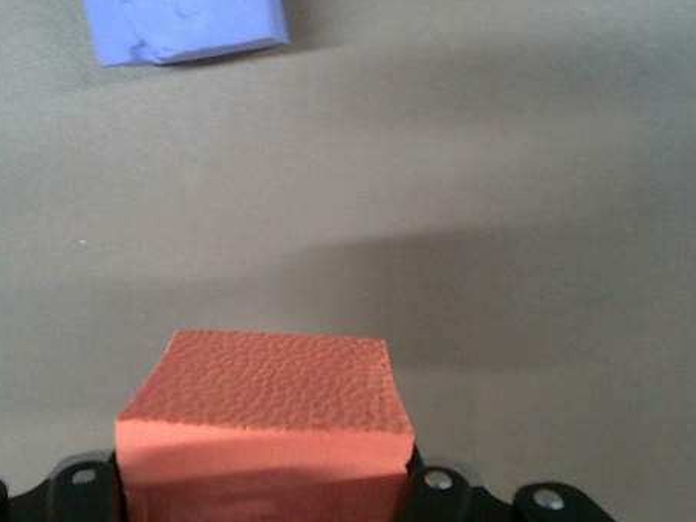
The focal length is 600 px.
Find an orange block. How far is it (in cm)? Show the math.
Position in the image: (265, 444)
Edges: (118, 456), (409, 456)
Span in the image = 409 − 118 = 291 px
Real span ≈ 5.9 cm
Distance from the camera = focal length × real span ÷ span in the image = 600 × 5.9 ÷ 291 = 12.2 cm
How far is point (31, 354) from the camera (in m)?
0.300
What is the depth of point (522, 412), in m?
0.295
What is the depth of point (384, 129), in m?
0.263
